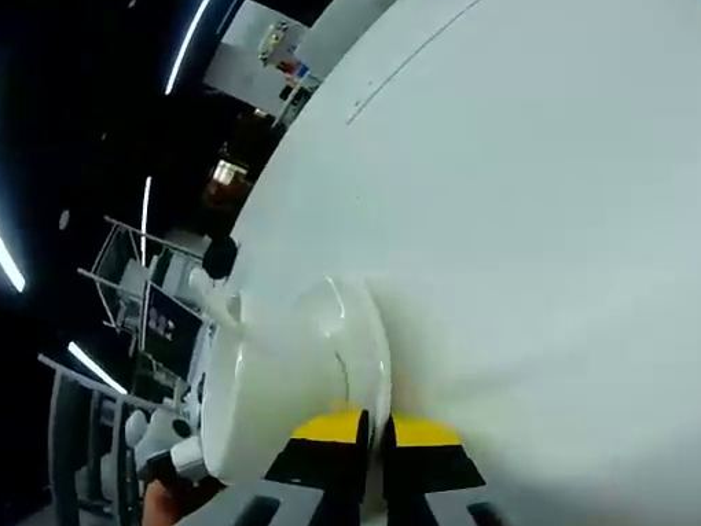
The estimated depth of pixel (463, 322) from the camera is 11.2 cm.
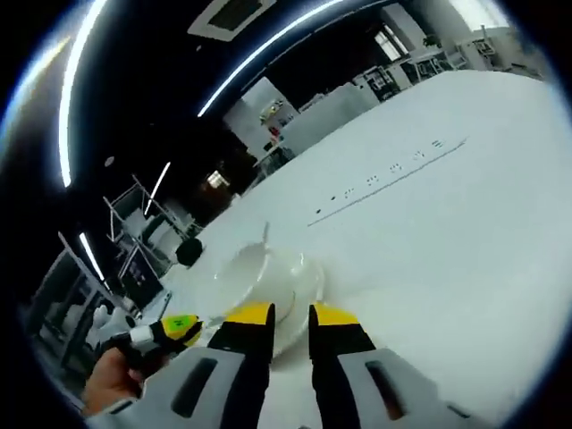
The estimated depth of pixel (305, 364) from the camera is 12.9 cm.
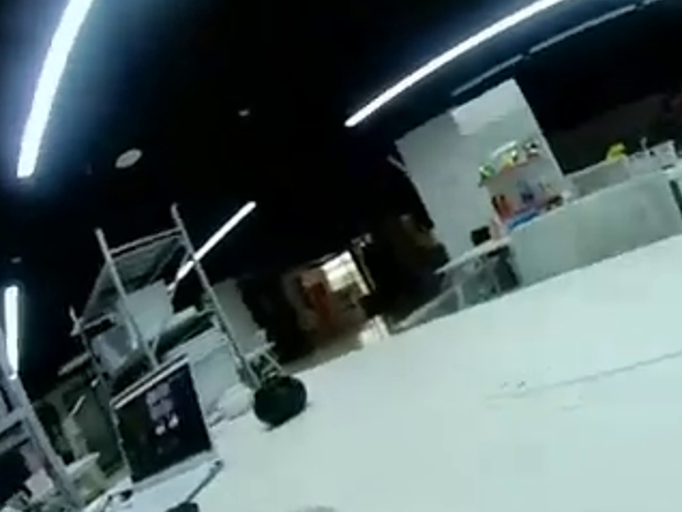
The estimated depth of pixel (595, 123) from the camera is 448.7 cm.
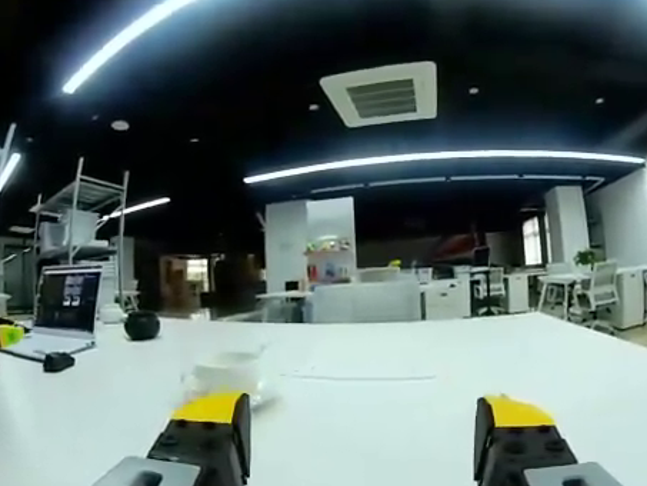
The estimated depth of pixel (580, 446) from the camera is 15.9 cm.
